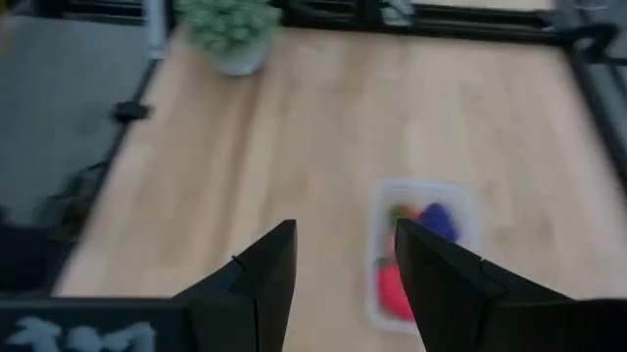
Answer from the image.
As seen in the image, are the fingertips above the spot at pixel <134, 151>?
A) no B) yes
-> A
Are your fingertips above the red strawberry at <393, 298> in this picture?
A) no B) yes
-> B
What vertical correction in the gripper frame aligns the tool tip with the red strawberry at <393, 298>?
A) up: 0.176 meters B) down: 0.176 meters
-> B
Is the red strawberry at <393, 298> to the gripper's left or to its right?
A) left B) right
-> B
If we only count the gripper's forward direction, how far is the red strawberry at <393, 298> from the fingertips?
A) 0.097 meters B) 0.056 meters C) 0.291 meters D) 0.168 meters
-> D
